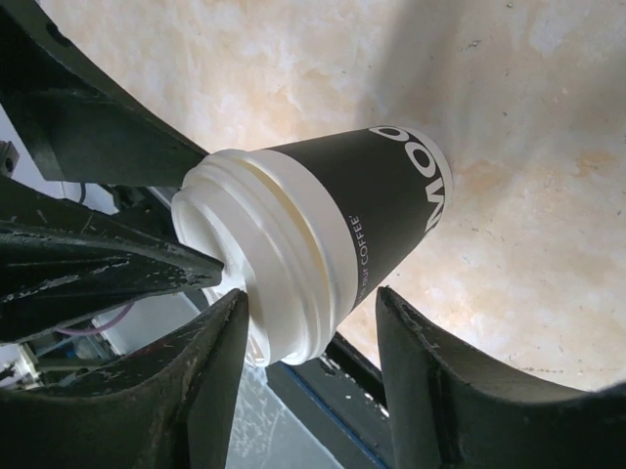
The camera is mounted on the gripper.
Q: Range to point (183,337) in cm?
A: 9.7
Q: is point (17,55) behind point (154,398) depth-wise
Answer yes or no.
A: yes
Q: Estimate depth: point (12,281). Give it in cm.
A: 13.5
Q: Out of point (542,191) and point (197,442), which one is the farther away?
A: point (542,191)
